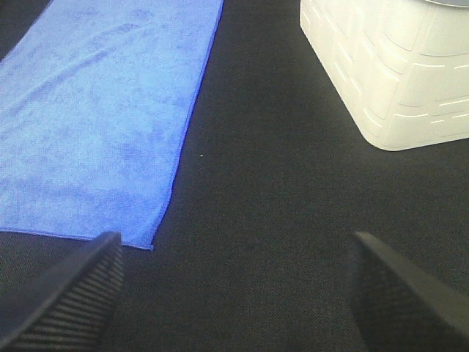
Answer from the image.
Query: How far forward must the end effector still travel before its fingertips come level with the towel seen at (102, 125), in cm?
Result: 38.6 cm
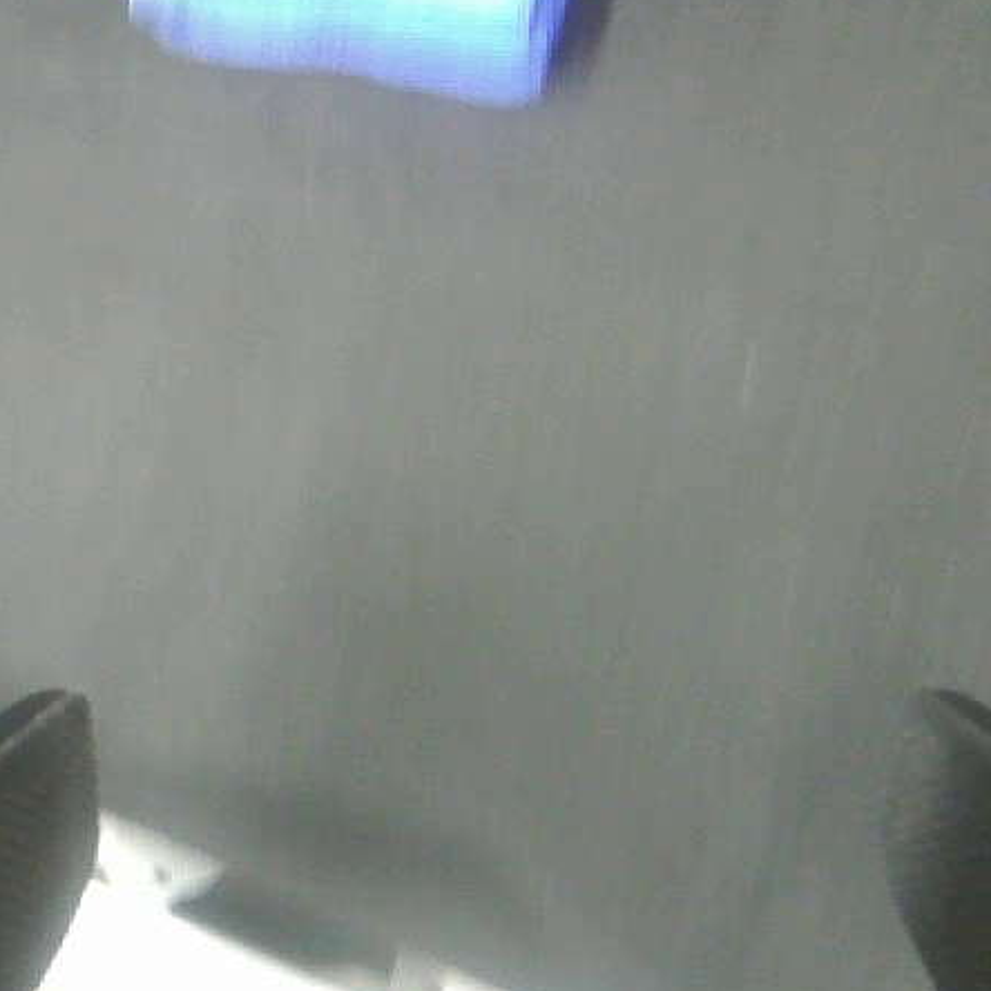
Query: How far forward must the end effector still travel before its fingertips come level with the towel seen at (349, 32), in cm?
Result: 37.4 cm
